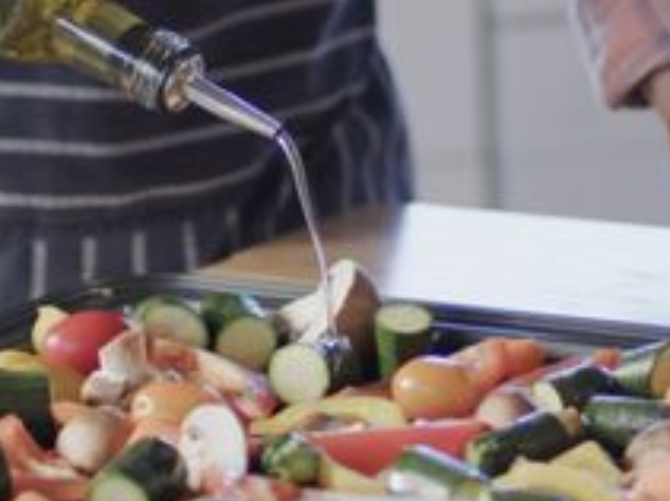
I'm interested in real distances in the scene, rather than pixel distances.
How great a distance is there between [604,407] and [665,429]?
0.05 meters

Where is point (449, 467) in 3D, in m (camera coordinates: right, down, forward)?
(0.05, 0.09, 1.23)

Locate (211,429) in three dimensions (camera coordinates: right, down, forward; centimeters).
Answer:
(-5, 8, 128)

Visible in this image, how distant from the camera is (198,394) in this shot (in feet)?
4.42

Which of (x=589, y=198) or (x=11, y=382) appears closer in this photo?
(x=11, y=382)

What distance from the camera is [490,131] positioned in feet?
10.1

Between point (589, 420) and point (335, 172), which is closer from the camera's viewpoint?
point (589, 420)

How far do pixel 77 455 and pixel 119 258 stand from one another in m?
0.55

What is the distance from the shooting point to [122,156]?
1.82 metres

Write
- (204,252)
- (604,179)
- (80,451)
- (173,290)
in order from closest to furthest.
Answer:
(80,451), (173,290), (204,252), (604,179)

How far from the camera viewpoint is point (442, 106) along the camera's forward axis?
305 cm

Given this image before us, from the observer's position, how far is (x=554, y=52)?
3051 millimetres

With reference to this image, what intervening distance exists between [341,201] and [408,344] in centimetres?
52

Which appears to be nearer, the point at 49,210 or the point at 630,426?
the point at 630,426

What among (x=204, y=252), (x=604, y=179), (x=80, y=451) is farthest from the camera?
(x=604, y=179)

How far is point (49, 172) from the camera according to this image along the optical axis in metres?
1.82

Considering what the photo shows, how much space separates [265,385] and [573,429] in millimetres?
175

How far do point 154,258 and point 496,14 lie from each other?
4.08 ft

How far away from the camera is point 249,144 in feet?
6.17

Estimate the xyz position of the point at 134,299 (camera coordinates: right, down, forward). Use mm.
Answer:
(-103, 25, 1556)

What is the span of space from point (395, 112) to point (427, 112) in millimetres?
1000

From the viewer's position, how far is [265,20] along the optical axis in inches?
74.6

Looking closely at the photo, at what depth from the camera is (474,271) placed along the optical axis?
1708 mm
